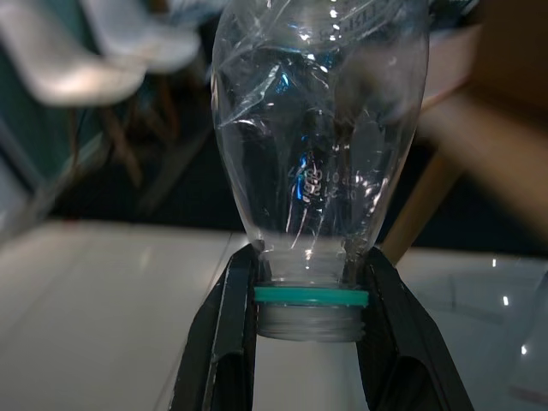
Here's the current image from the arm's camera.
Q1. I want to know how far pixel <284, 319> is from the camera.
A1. 82 millimetres

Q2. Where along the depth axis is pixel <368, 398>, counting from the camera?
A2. 81 millimetres

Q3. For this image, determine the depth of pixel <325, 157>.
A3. 87 millimetres

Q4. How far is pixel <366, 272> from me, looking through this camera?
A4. 87 millimetres

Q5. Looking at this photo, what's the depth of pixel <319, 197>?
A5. 88 millimetres

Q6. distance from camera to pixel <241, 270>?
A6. 85 millimetres

